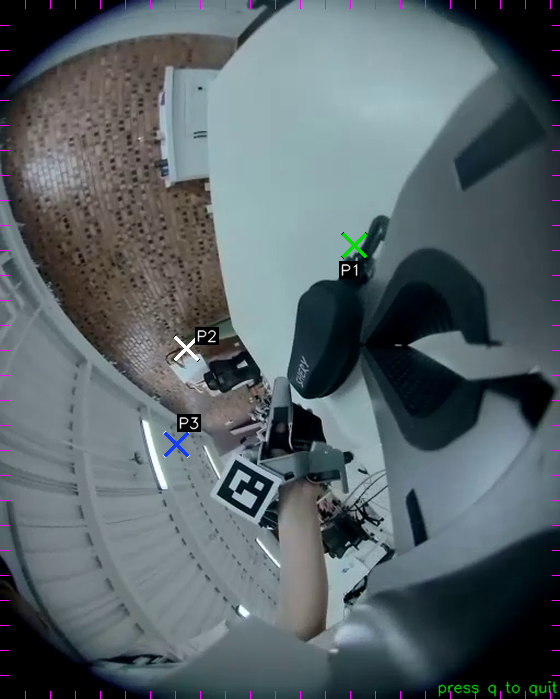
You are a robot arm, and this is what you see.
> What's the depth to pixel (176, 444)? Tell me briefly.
Depth: 3.7 m.
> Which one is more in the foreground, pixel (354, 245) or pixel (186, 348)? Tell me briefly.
It looks like pixel (354, 245) is nearer.
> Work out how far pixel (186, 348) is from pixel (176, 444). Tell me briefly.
About 3.3 m apart.
